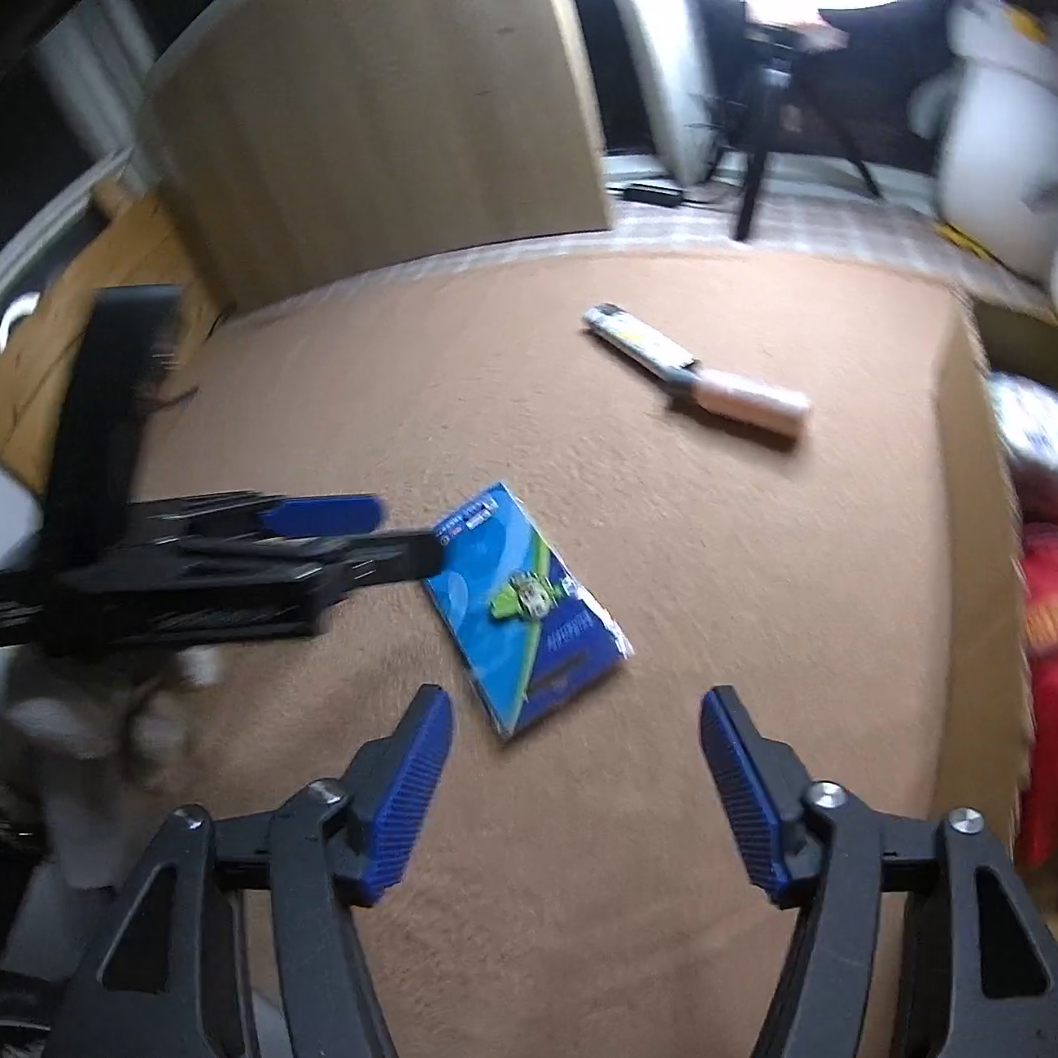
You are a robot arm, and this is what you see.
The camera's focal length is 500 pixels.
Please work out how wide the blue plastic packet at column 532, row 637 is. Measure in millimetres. 57mm or so.
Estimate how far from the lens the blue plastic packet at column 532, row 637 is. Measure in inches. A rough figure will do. 8in.
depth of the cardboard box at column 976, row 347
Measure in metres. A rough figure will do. Around 0.14m.
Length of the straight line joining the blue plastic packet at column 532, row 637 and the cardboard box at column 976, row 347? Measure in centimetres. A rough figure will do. 22cm
